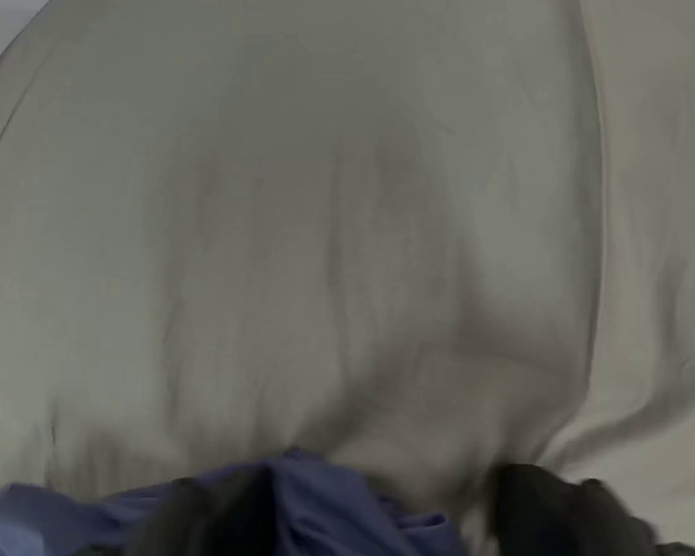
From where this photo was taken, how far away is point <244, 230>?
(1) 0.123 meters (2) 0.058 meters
1
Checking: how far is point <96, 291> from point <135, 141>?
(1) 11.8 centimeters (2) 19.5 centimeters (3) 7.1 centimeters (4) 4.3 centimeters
3
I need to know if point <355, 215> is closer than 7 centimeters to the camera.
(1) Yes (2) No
2
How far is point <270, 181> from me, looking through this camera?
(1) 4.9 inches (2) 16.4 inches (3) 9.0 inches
1
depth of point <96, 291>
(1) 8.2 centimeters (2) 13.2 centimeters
2
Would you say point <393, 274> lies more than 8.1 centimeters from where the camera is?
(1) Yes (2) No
1
